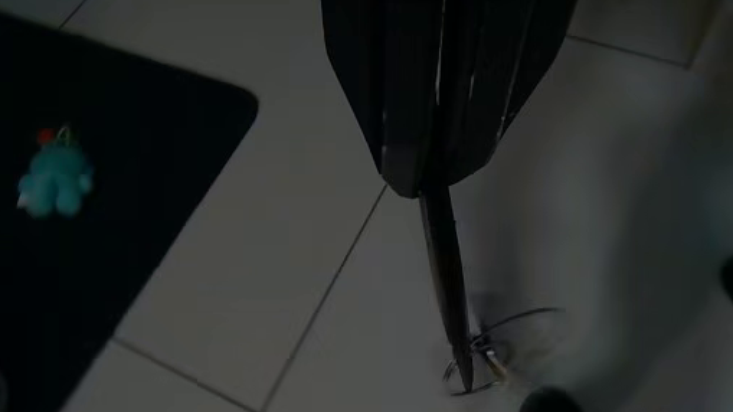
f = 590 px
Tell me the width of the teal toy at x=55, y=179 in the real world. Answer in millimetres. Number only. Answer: 92
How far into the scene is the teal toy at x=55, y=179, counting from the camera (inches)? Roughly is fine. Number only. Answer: 31
